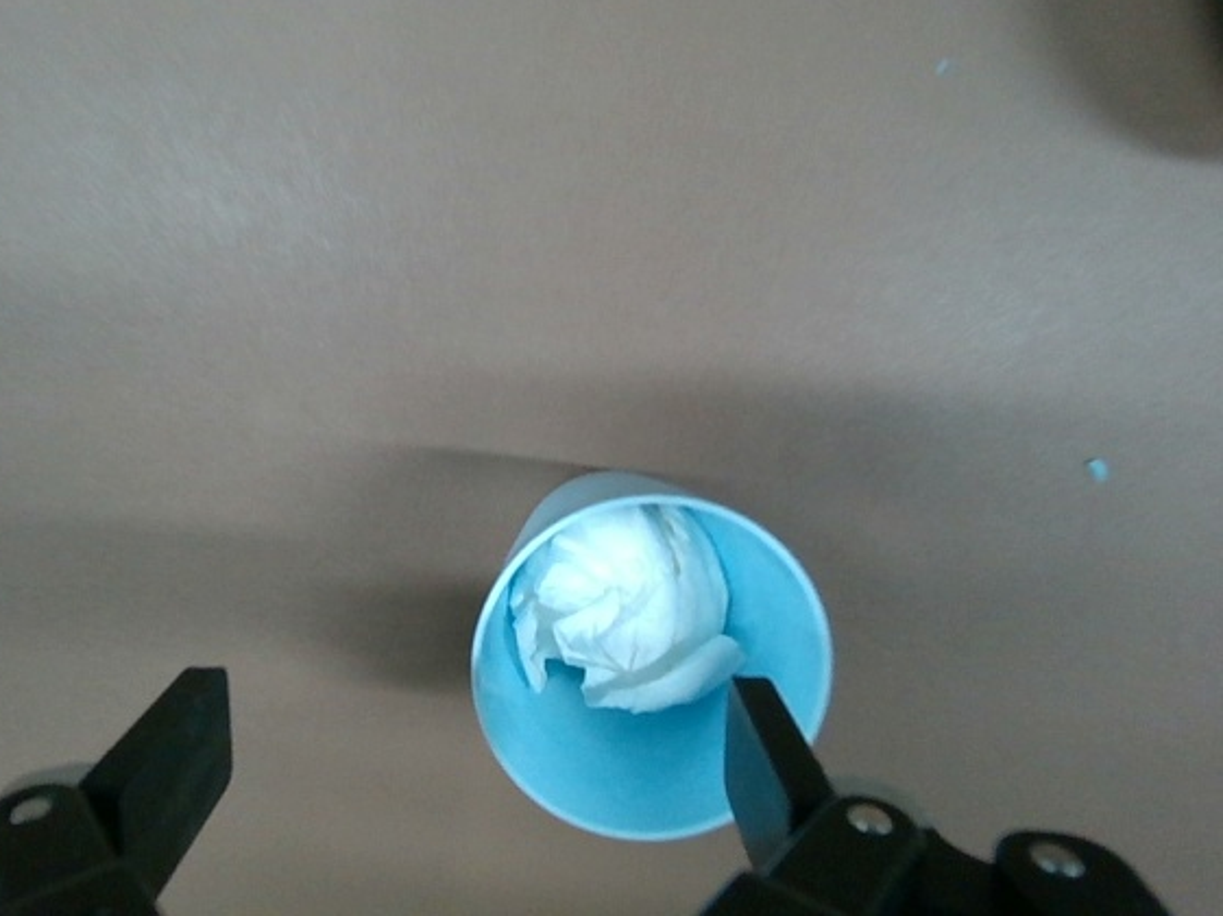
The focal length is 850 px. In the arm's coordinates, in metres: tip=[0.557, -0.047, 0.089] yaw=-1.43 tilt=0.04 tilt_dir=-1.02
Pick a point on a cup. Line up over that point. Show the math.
Cup: pixel (624, 775)
Going straight down, the gripper lands at: (482, 666)
Error right in the image ≈ 0.032 m
Error up in the image ≈ -0.029 m
Image right, in the arm's axes = (cos(yaw), sin(yaw)) = (cos(-1.43), sin(-1.43)) = (0.140, -0.990)
Image up, in the arm's axes = (-sin(yaw), cos(yaw)) = (0.990, 0.140)
Move = error right · image right + error up · image up = 0.032 · (0.140, -0.990) + (-0.029) · (0.990, 0.140) = (-0.024, -0.036) m
Goal = tip + move = (0.557, -0.047) + (-0.024, -0.036) = (0.533, -0.083) m
Length of the move = √((-0.024)² + (-0.036)²) = 0.043 m
Already lined up (within 0.02 m)? 0.043 ≥ 0.02, so no
